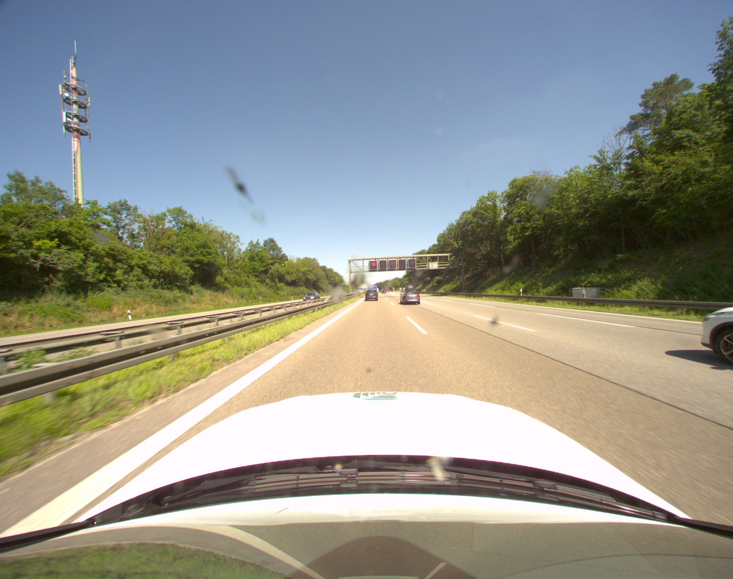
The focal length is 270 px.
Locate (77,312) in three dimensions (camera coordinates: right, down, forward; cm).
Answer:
(-2577, 210, 2399)

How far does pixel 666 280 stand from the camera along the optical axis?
18.1 metres

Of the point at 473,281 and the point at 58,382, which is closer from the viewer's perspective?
the point at 58,382

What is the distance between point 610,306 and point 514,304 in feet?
20.4

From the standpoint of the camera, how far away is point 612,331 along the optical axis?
876cm

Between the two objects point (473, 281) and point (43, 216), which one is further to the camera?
point (473, 281)

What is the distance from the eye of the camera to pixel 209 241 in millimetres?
48347

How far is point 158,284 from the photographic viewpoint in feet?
129

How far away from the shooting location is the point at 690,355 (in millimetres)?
5687

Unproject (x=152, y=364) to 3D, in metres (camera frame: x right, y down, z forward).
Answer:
(-3.97, 1.36, 4.97)

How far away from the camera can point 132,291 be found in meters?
33.2

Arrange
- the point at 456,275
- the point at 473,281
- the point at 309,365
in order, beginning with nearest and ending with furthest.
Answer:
the point at 309,365 → the point at 473,281 → the point at 456,275

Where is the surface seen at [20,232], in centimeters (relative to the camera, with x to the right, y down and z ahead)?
(-2918, -452, 2277)

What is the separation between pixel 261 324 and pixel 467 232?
4685cm

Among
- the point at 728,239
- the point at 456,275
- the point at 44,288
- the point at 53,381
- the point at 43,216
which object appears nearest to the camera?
the point at 53,381

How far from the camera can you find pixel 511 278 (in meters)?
40.3

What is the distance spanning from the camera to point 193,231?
50.1m

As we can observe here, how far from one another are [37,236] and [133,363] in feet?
115

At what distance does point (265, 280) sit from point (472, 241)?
181 feet

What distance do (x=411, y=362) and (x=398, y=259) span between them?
160 feet

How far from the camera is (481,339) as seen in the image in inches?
312

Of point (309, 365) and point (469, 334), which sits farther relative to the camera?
point (469, 334)

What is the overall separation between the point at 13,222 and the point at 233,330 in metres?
36.3
